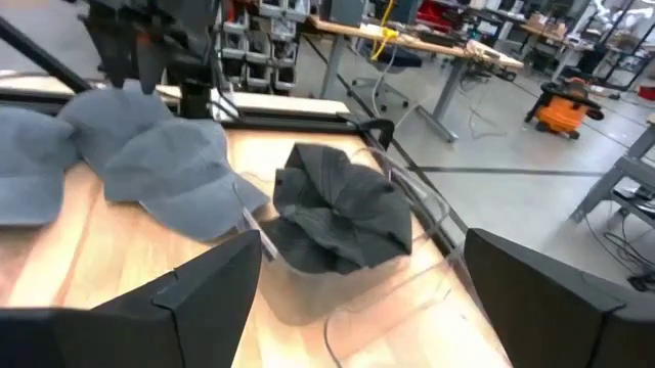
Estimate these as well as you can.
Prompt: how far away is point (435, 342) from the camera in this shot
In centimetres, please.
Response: 39.1 cm.

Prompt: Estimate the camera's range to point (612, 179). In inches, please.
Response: 84.2 in.

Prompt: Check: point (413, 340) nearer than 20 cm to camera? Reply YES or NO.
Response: NO.

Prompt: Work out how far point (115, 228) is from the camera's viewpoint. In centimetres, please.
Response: 41.7 cm.

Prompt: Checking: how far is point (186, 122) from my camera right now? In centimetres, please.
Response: 48.1 cm.

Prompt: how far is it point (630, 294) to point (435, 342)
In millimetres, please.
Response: 378 mm.

